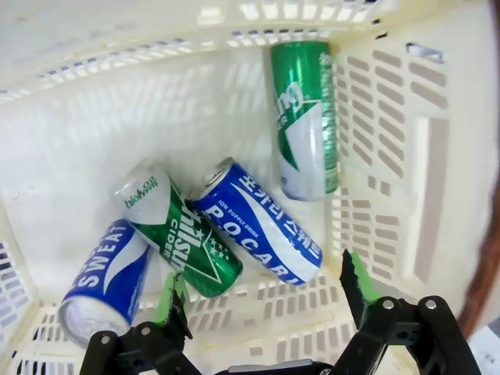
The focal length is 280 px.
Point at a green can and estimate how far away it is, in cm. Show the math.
Location: (307, 116)
Edge pixels: (276, 123), (335, 118)
Size in pixels = sqrt((335 - 276)**2 + (123 - 118)**2) = 59 px
Physical size ~ 4.9 cm
Distance from the camera = focal length * physical size / size in pixels = 280 * 4.9 / 59 = 23.3 cm
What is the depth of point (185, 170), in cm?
25.9
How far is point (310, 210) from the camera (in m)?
0.29
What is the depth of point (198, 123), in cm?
24.8
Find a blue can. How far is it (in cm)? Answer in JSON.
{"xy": [261, 223], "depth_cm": 23.3}
